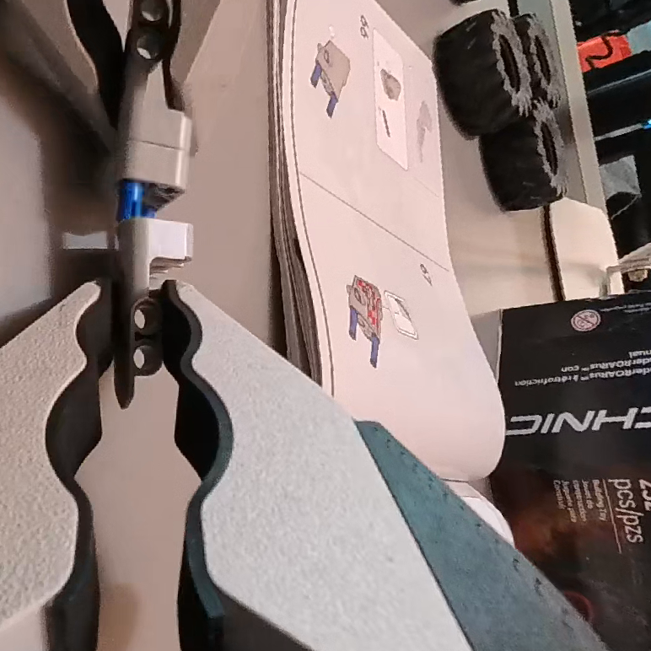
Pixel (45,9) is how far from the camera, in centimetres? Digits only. 12.4
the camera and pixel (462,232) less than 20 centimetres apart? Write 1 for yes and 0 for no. 0
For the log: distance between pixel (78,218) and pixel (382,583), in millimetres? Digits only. 107
